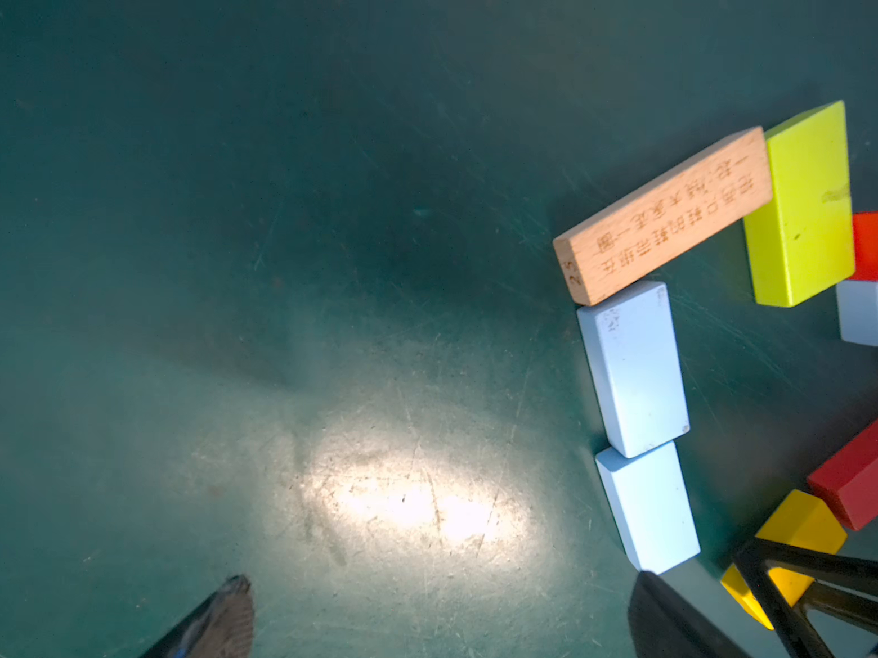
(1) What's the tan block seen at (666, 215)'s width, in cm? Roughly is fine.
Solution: 3 centimeters
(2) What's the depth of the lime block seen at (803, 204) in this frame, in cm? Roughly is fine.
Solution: 14 centimeters
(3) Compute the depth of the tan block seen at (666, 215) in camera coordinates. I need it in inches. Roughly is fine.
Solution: 5 inches
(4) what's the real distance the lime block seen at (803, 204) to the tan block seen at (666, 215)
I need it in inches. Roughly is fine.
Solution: 2 inches
